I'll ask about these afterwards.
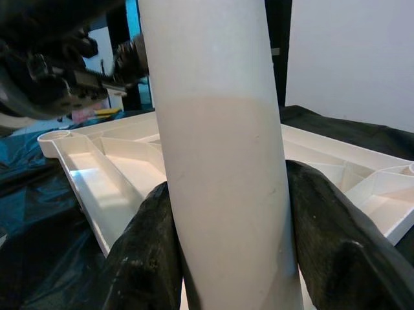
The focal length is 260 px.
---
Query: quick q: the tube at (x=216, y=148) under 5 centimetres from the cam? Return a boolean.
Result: false
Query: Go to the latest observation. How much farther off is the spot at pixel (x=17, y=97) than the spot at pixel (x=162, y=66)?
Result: about 6.7 centimetres
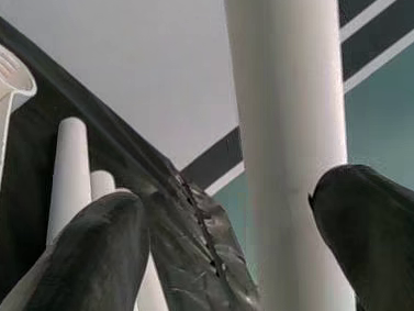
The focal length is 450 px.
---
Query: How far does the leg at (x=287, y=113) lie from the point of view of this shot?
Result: about 10.7 centimetres
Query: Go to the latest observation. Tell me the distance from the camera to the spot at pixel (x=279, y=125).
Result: about 10.8 centimetres
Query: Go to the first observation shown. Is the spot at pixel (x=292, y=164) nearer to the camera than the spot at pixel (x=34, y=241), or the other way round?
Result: the spot at pixel (x=292, y=164)
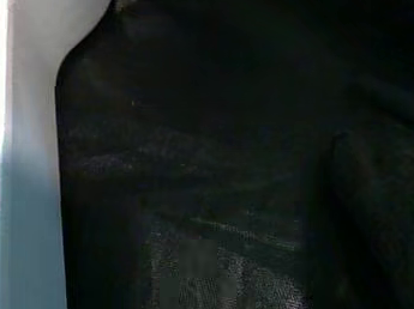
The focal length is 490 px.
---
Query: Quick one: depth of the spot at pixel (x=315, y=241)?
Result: about 10.2 centimetres
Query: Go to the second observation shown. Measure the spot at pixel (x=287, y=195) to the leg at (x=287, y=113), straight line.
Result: about 2.0 centimetres
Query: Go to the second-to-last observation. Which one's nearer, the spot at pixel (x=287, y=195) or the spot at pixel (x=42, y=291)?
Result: the spot at pixel (x=42, y=291)
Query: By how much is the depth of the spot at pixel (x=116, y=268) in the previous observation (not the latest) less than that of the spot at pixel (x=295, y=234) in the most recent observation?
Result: 2.9 centimetres
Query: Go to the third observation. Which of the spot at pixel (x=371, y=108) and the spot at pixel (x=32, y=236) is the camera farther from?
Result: the spot at pixel (x=371, y=108)
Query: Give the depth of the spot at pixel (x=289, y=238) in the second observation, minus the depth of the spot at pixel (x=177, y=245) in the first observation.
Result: 3.9 centimetres
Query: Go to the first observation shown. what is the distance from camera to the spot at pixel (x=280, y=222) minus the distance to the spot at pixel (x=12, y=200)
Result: about -24.8 centimetres
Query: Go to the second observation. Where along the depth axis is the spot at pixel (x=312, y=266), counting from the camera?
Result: about 10.9 centimetres
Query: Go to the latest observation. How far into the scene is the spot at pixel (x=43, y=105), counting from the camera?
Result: about 10.5 centimetres
